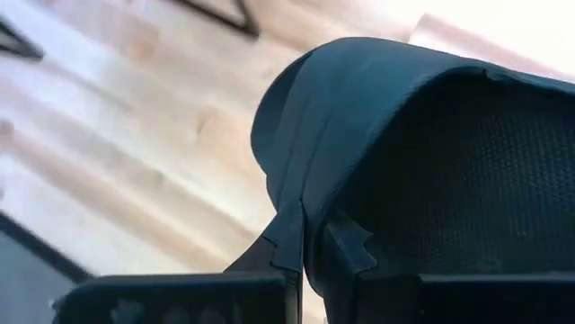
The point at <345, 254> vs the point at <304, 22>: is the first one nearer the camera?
Yes

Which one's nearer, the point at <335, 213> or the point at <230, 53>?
The point at <335, 213>

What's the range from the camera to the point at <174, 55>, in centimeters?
Around 31.1 centimeters

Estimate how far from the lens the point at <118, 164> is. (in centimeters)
Around 32.2 centimeters

